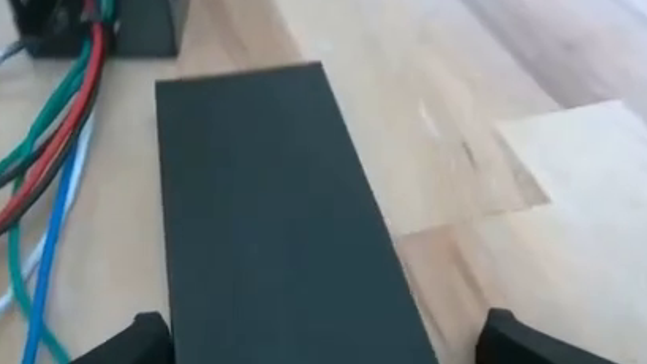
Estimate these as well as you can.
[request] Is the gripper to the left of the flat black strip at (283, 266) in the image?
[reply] no
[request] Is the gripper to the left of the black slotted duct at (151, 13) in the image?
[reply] no
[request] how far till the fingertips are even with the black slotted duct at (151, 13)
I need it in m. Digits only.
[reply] 0.063
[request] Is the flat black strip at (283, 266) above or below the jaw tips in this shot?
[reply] above
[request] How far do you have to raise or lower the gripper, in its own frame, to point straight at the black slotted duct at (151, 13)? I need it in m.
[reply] up by 0.068
